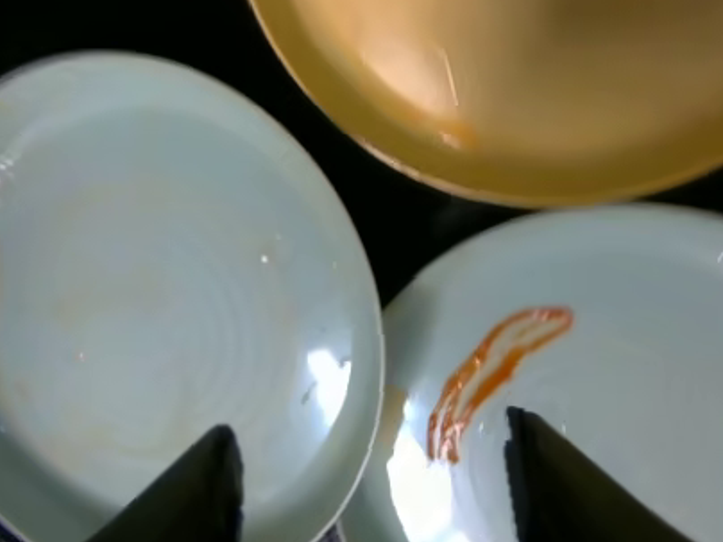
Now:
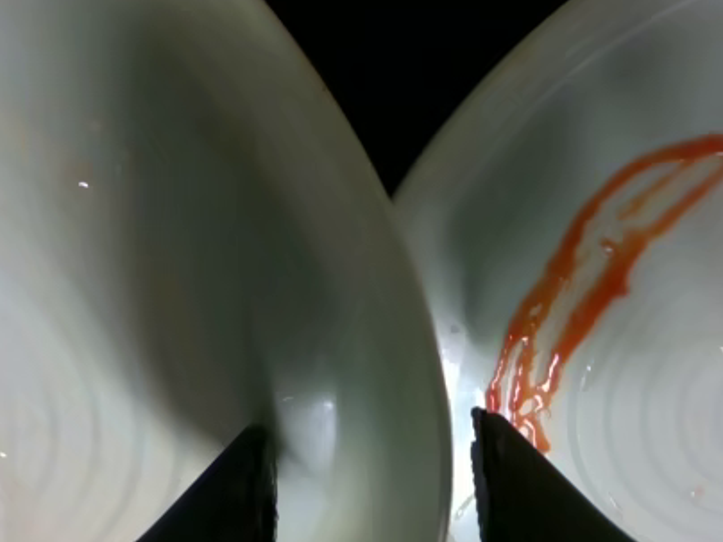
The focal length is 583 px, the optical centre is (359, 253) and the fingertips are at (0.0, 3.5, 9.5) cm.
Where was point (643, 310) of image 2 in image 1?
[517, 397]
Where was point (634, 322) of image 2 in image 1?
[512, 403]
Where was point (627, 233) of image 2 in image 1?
[515, 346]
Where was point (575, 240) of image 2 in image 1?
[489, 343]
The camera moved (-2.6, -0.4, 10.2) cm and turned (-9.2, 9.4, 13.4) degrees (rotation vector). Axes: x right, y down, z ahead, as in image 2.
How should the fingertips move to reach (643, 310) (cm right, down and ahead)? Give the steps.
Same point in image 1: (517, 397)
Lens distortion: small
Corrected for the turn = (517, 397) rotated by (9.2, -9.4, -13.4) degrees = (433, 271)
Disparity in x = 433 − 643 = -210 px
Pixels from centre = 433 − 359 = 74 px
Depth = (focal length × move right − pixels from centre × move ahead) ÷ disparity = (583 × (-2.6) − 74 × 10.2) ÷ (-210) = (-1515.8 − 754.8) ÷ (-210) = -2270.6 ÷ (-210) = 10.8 cm
Right of the camera = (x − centre x) × depth ÷ focal length = (643 − 359) × 10.8 ÷ 583 = 5.3 cm
Down from the camera = (y − centre y) × depth ÷ focal length = (310 − 253) × 10.8 ÷ 583 = 1.1 cm
Offset = (right, down, depth) − fingertips = (5.3, 1.1, 10.8) − (0.0, 3.5, 9.5) = (5.3, -2.4, 1.3) cm
If I closed now, would that point be between the fingertips? no
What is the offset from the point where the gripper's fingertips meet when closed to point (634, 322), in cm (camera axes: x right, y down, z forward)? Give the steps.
Same point in image 1: (512, 403)
Lens distortion: small
Corrected for the turn = (512, 403) rotated by (9.2, -9.4, -13.4) degrees = (430, 278)
Disparity in x = 430 − 634 = -204 px
Pixels from centre = 430 − 359 = 71 px
Depth = (focal length × move right − pixels from centre × move ahead) ÷ disparity = (583 × (-2.6) − 71 × 10.2) ÷ (-204) = (-1515.8 − 724.2) ÷ (-204) = -2240 ÷ (-204) = 11.0 cm
Right of the camera = (x − centre x) × depth ÷ focal length = (634 − 359) × 11.0 ÷ 583 = 5.2 cm
Down from the camera = (y − centre y) × depth ÷ focal length = (322 − 253) × 11.0 ÷ 583 = 1.3 cm
Offset = (right, down, depth) − fingertips = (5.2, 1.3, 11.0) − (0.0, 3.5, 9.5) = (5.2, -2.2, 1.5) cm
If I closed now, would that point be between the fingertips? no
